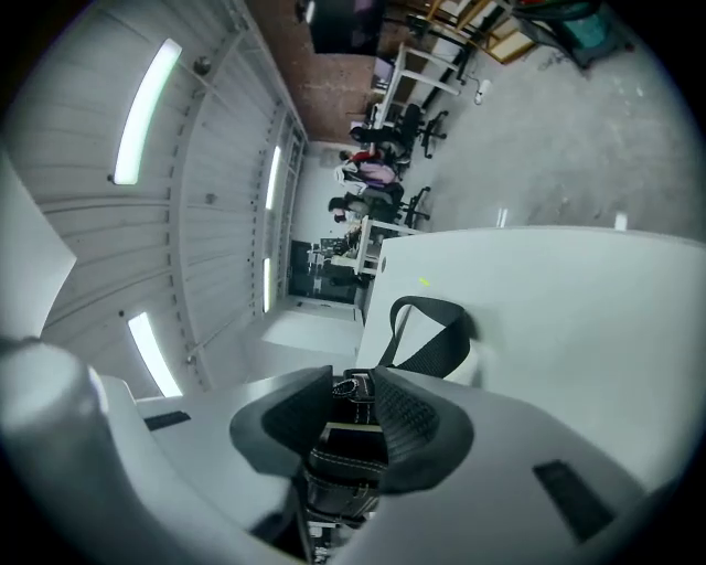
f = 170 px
Query: Is it the surface at (478, 347) or the surface at (357, 174) that's farther from the camera?
Result: the surface at (357, 174)
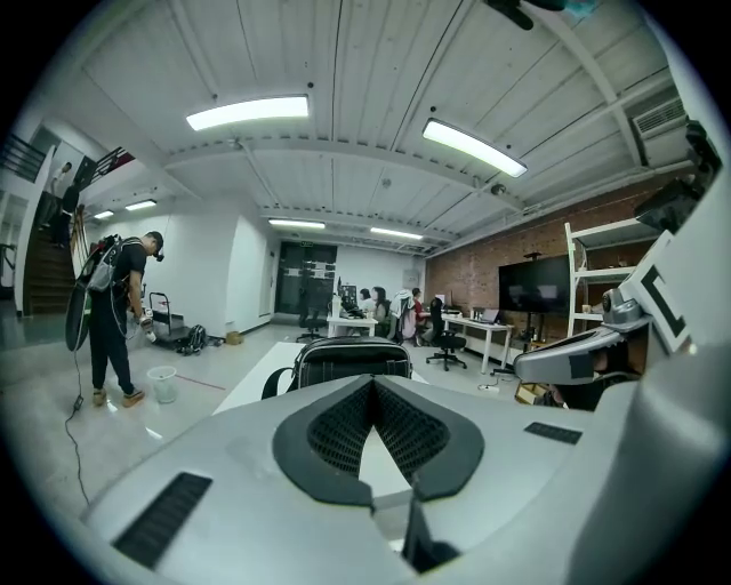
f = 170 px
Query: Is it the surface at (517, 351) or the surface at (324, 275) that's farther from the camera?
Result: the surface at (324, 275)
